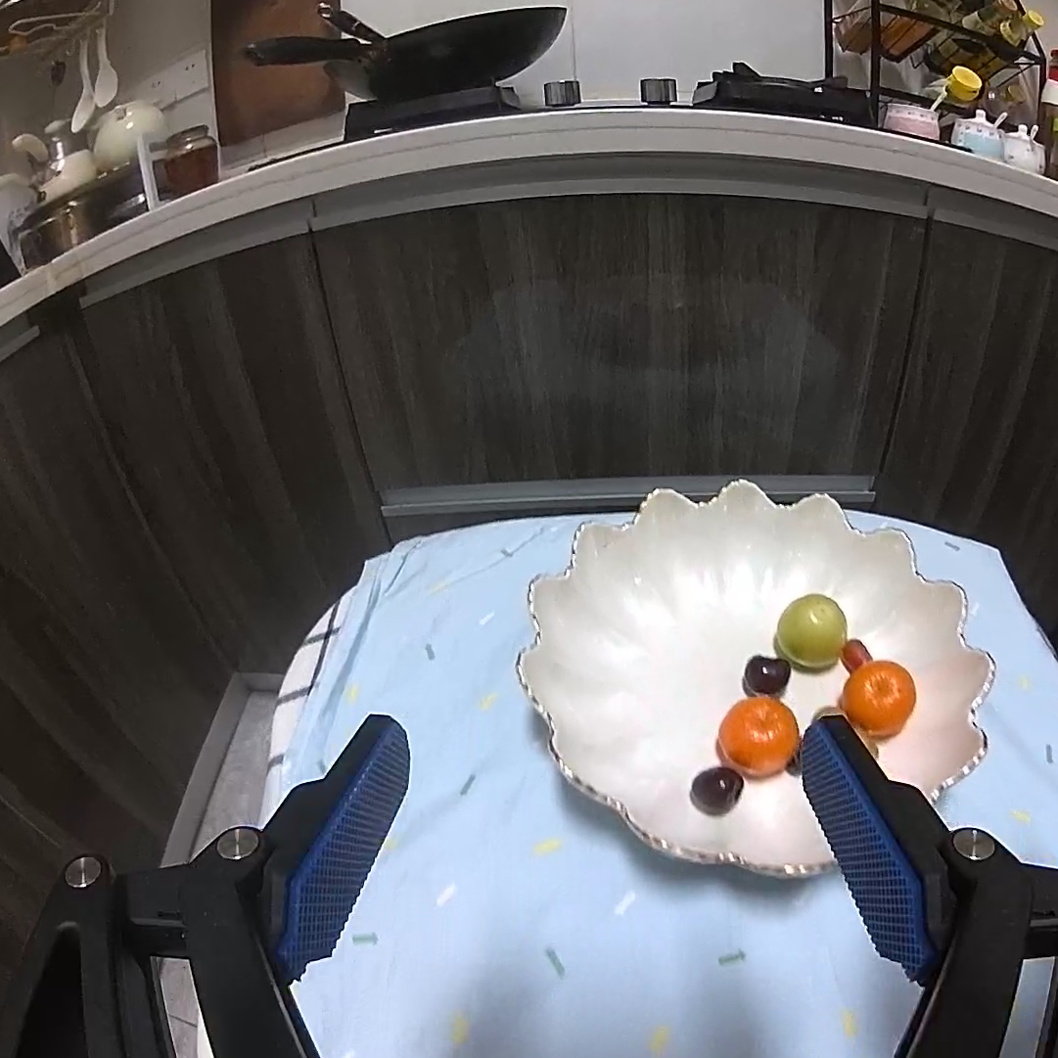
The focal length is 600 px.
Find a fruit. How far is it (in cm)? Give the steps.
Location: (809, 633)
Edges: (800, 666), (824, 595)
Size in pixels = sqrt((824 - 800)**2 + (666 - 595)**2) = 75 px
Real size ~ 4.9 cm
Depth = focal length * real size / size in pixels = 600 * 4.9 / 75 = 39.2 cm
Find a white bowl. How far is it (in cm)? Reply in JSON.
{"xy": [658, 616], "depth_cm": 42.2}
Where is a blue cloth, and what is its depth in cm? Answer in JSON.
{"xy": [543, 991], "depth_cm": 24.2}
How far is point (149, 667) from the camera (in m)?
0.671
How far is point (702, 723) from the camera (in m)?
0.362
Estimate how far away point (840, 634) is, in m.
0.368
